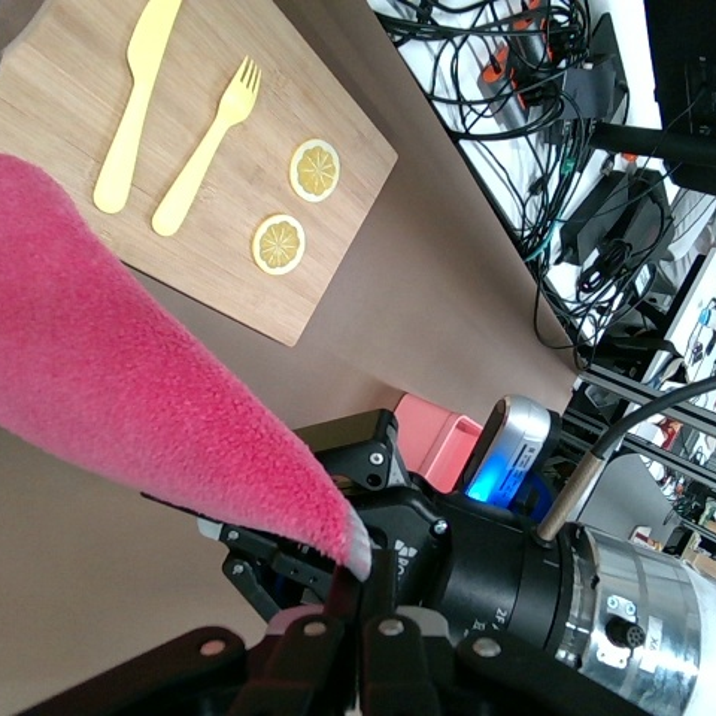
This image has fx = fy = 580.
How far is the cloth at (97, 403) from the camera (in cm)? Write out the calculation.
True span ≈ 5.0 cm
Edge pixels: (48, 451), (181, 325)
Span in the image = √((181 − 48)² + (451 − 325)²) = 183 px
Depth = focal length × true span / span in the image = 580 × 5.0 / 183 = 15.8 cm
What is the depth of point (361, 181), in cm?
60.8
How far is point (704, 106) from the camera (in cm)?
80.4
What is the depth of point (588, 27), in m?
0.778
